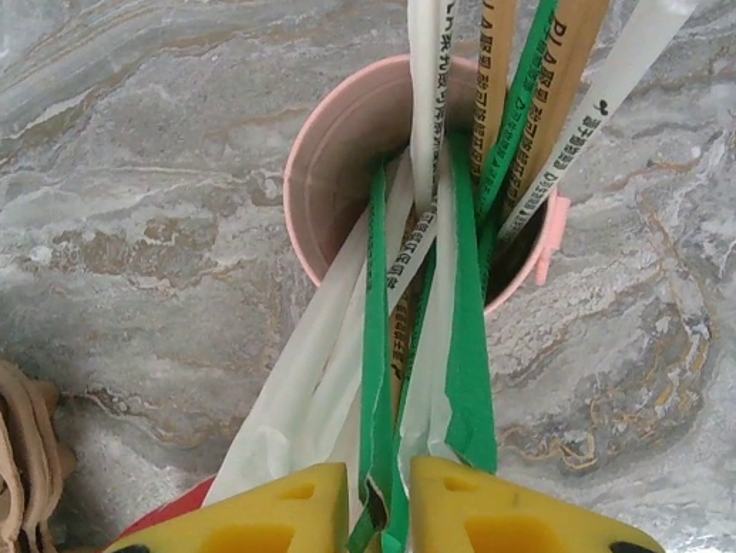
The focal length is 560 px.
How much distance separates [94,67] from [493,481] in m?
0.369

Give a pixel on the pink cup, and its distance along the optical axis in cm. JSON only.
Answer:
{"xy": [343, 176], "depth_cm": 23.2}

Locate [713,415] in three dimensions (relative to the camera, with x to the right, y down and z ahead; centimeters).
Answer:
(17.1, 6.9, 27.0)

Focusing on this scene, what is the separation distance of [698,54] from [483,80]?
0.532 feet

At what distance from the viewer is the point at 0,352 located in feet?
1.233

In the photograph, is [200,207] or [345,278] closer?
[345,278]

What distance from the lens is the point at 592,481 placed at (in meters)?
0.285

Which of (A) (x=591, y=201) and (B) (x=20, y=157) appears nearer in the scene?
(A) (x=591, y=201)

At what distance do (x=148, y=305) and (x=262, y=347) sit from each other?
0.262 ft

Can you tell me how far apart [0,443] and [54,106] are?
21.0 cm

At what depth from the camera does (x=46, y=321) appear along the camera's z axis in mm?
366

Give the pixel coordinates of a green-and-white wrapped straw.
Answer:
[375,362]

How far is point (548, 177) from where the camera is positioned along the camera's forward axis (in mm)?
161

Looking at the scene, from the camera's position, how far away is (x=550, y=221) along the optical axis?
0.183m

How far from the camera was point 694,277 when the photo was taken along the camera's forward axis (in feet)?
0.888

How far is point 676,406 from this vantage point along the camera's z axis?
274mm

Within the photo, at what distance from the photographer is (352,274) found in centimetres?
18.0

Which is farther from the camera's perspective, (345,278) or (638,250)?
(638,250)

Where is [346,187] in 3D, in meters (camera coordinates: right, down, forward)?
(-0.009, -0.038, 0.238)
